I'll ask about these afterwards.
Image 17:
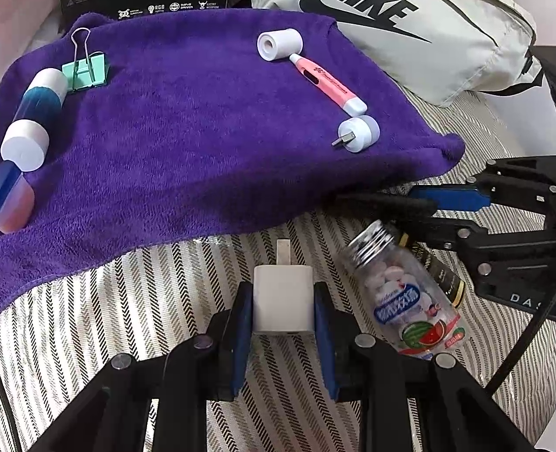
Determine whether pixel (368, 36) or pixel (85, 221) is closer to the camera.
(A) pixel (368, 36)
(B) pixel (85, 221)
B
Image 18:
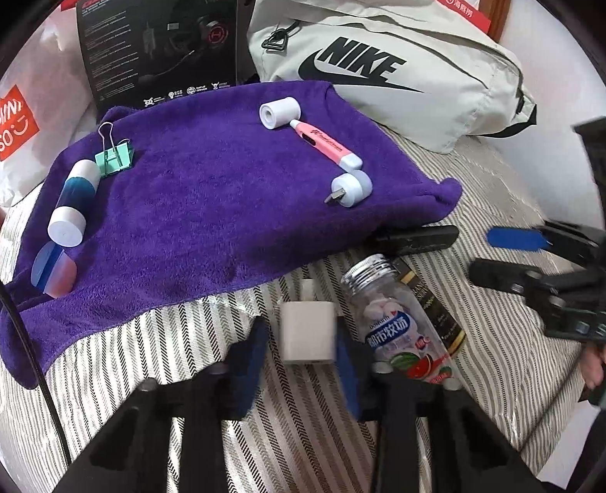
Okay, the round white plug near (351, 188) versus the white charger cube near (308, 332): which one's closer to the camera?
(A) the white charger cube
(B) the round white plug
A
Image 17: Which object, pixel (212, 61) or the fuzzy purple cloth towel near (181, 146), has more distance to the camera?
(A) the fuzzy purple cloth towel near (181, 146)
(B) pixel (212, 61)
B
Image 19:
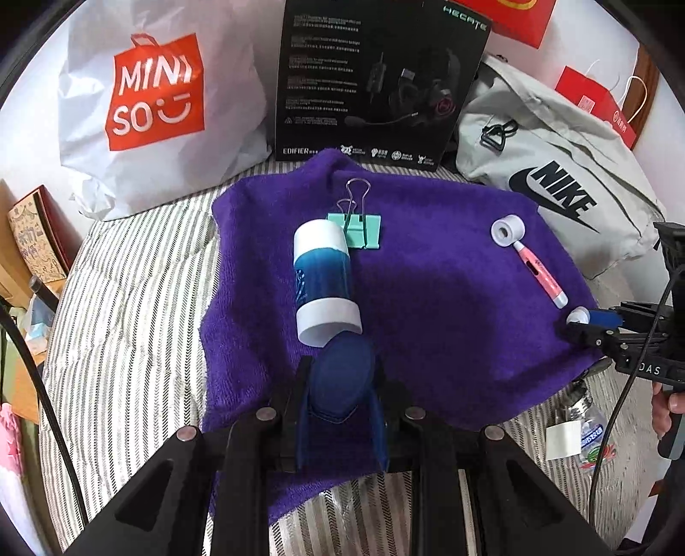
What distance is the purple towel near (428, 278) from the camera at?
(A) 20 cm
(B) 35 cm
A
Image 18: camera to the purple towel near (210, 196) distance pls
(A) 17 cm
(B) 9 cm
A
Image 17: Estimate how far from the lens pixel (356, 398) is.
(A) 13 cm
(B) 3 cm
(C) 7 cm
C
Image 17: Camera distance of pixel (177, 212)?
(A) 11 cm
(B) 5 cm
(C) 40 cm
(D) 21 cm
A
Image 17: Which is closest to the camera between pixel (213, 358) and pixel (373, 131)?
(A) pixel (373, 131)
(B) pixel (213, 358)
B
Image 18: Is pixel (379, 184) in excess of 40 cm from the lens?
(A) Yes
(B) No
B
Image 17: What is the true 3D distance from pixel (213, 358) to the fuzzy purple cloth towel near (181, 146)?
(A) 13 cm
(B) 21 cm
A
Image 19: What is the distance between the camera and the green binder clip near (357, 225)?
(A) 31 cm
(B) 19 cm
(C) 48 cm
B
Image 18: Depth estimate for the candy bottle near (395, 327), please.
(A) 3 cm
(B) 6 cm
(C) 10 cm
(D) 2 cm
C
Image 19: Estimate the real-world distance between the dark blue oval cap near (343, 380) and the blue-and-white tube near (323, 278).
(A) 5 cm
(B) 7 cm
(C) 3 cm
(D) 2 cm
B
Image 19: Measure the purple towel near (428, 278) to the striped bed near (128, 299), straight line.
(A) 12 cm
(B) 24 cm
B
